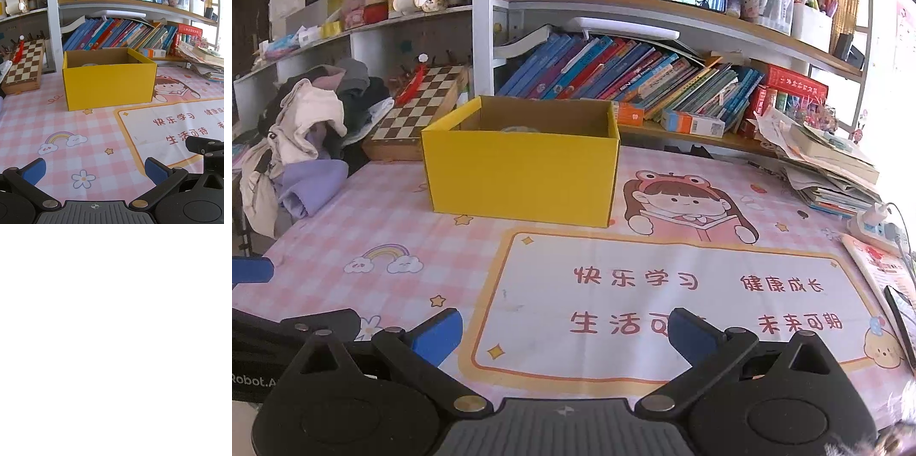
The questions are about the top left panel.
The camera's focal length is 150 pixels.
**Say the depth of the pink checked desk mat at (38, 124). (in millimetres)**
347

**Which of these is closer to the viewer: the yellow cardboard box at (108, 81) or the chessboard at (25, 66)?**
yellow cardboard box

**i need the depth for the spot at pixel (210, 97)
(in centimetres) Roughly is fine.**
50

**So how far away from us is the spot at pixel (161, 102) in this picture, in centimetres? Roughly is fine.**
45

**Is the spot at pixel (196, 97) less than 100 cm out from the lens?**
Yes

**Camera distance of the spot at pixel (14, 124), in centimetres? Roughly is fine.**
34

